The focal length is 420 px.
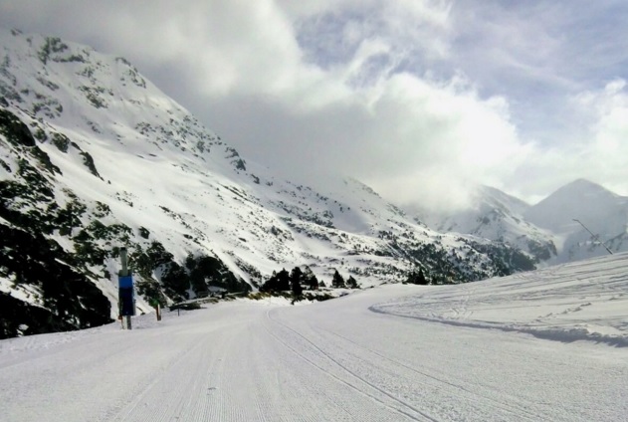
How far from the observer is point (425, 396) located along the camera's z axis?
5.61m

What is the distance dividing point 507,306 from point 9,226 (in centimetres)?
5363

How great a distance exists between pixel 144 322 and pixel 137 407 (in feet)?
90.3

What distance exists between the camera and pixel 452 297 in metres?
23.7

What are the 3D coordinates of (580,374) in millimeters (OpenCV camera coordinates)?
(3787, 2324, 5961)

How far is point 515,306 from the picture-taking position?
51.4 feet

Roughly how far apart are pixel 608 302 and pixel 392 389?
10.0 metres

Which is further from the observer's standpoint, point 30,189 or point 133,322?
point 30,189

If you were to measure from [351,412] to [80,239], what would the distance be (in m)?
80.8

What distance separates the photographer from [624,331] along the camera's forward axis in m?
8.22

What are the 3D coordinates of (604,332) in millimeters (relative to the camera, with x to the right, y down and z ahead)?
(5851, 2454, 8453)

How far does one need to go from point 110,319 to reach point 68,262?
42.7 feet

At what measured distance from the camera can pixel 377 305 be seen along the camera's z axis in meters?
28.3

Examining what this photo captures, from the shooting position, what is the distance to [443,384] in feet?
20.2

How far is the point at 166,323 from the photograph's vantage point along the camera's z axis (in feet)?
94.4

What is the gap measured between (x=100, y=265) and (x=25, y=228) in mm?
15411

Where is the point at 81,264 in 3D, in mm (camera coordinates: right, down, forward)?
(-37751, 8631, 68062)

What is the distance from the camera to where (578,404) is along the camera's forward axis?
4.72m

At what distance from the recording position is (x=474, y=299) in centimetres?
2069

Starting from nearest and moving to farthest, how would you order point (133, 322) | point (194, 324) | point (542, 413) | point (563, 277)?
1. point (542, 413)
2. point (563, 277)
3. point (194, 324)
4. point (133, 322)

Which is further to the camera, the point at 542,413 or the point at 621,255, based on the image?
the point at 621,255

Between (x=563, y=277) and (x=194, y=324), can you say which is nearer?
(x=563, y=277)

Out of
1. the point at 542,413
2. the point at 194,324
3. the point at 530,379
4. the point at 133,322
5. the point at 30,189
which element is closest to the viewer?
the point at 542,413
